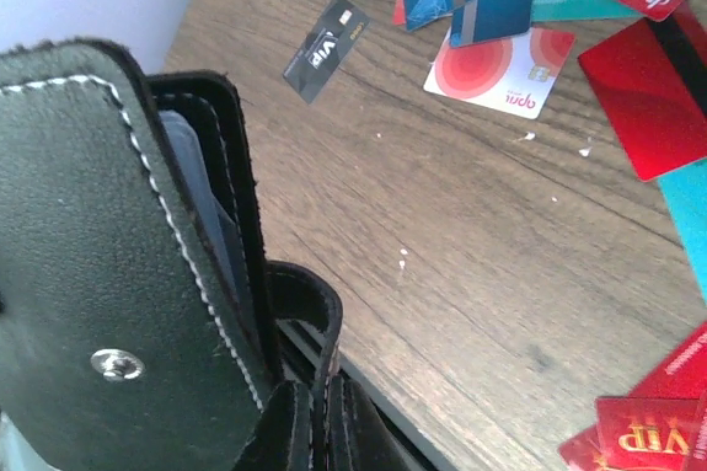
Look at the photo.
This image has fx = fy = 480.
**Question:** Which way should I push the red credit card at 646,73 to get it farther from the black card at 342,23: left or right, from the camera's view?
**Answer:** right

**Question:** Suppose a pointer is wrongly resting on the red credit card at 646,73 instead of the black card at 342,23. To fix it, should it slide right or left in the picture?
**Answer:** left

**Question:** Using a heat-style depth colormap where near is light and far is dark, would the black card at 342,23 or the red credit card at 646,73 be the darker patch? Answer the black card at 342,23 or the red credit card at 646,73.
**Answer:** the black card

